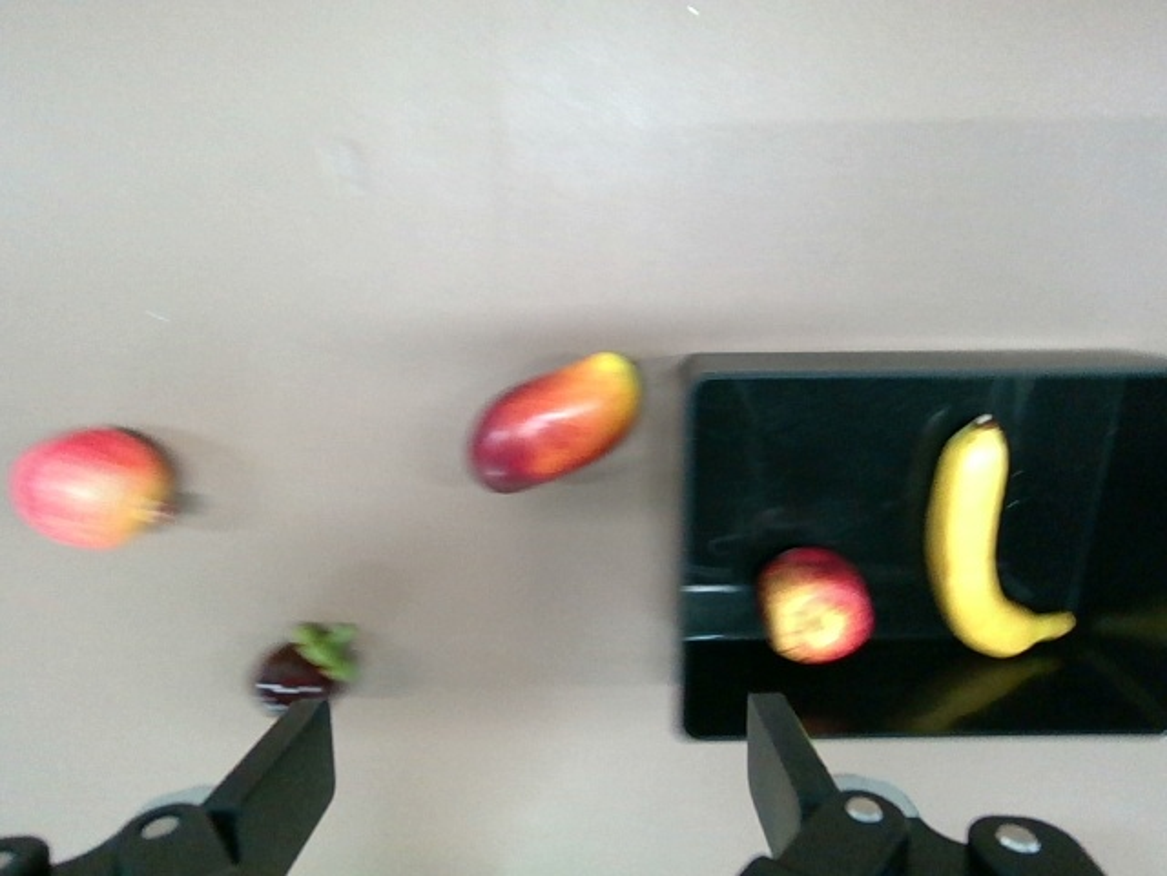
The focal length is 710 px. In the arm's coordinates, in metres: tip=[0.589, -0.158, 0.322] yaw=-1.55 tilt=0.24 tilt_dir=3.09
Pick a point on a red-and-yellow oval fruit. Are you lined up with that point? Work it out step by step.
Red-and-yellow oval fruit: at (549, 427)
Spot straight below the gripper: (579, 399)
Error right in the image ≈ -0.017 m
Error up in the image ≈ -0.016 m
Image right, in the arm's axes = (cos(yaw), sin(yaw)) = (cos(-1.55), sin(-1.55)) = (0.021, -1.000)
Image up, in the arm's axes = (-sin(yaw), cos(yaw)) = (1.000, 0.021)
Move = error right * image right + error up * image up = -0.017 * (0.021, -1.000) + (-0.016) * (1.000, 0.021) = (-0.016, 0.017) m
Goal = tip + move = (0.589, -0.158) + (-0.016, 0.017) = (0.573, -0.141) m
Length of the move = sqrt((-0.016)^2 + 0.017^2) = 0.023 m
Lined up (within 0.02 m)? 0.023 >= 0.02, so no
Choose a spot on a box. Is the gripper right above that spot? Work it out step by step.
Box: at (812, 448)
Spot straight below the gripper: (579, 399)
Error right in the image ≈ 0.159 m
Error up in the image ≈ -0.051 m
Image right, in the arm's axes = (cos(yaw), sin(yaw)) = (cos(-1.55), sin(-1.55)) = (0.021, -1.000)
Image up, in the arm's axes = (-sin(yaw), cos(yaw)) = (1.000, 0.021)
Move = error right * image right + error up * image up = 0.159 * (0.021, -1.000) + (-0.051) * (1.000, 0.021) = (-0.048, -0.160) m
Goal = tip + move = (0.589, -0.158) + (-0.048, -0.160) = (0.541, -0.318) m
Length of the move = sqrt((-0.048)^2 + (-0.160)^2) = 0.167 m
Lined up (within 0.02 m)? 0.167 >= 0.02, so no
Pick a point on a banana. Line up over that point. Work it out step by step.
Banana: at (998, 628)
Spot straight below the gripper: (579, 399)
Error right in the image ≈ 0.291 m
Error up in the image ≈ -0.174 m
Image right, in the arm's axes = (cos(yaw), sin(yaw)) = (cos(-1.55), sin(-1.55)) = (0.021, -1.000)
Image up, in the arm's axes = (-sin(yaw), cos(yaw)) = (1.000, 0.021)
Move = error right * image right + error up * image up = 0.291 * (0.021, -1.000) + (-0.174) * (1.000, 0.021) = (-0.168, -0.295) m
Goal = tip + move = (0.589, -0.158) + (-0.168, -0.295) = (0.421, -0.453) m
Length of the move = sqrt((-0.168)^2 + (-0.295)^2) = 0.339 m
Lined up already (within 0.02 m)? 0.339 >= 0.02, so no
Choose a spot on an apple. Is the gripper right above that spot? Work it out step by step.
Apple: at (812, 594)
Spot straight below the gripper: (579, 399)
Error right in the image ≈ 0.149 m
Error up in the image ≈ -0.131 m
Image right, in the arm's axes = (cos(yaw), sin(yaw)) = (cos(-1.55), sin(-1.55)) = (0.021, -1.000)
Image up, in the arm's axes = (-sin(yaw), cos(yaw)) = (1.000, 0.021)
Move = error right * image right + error up * image up = 0.149 * (0.021, -1.000) + (-0.131) * (1.000, 0.021) = (-0.128, -0.152) m
Goal = tip + move = (0.589, -0.158) + (-0.128, -0.152) = (0.461, -0.310) m
Length of the move = sqrt((-0.128)^2 + (-0.152)^2) = 0.199 m
Lined up (within 0.02 m)? 0.199 >= 0.02, so no
